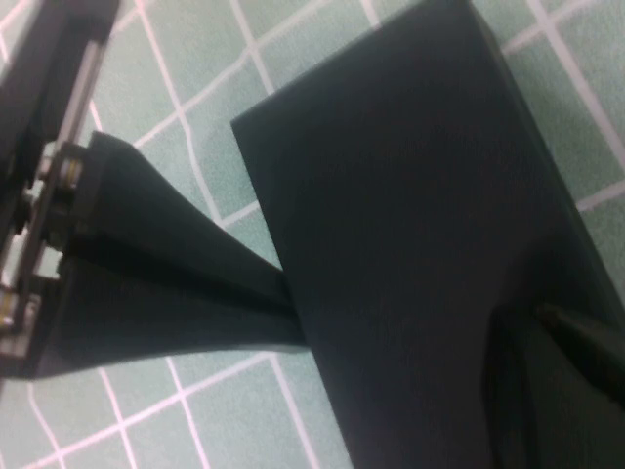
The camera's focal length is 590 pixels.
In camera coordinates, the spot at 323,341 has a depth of 16.3 cm.
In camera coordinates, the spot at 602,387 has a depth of 8.9 cm.
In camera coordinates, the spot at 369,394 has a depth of 15.6 cm.
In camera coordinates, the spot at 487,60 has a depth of 14.4 cm.
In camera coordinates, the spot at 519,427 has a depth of 7.1 cm.
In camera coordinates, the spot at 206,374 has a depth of 22.9 cm.
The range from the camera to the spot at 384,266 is 15.6 cm.
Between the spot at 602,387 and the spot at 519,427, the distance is 2.6 cm.
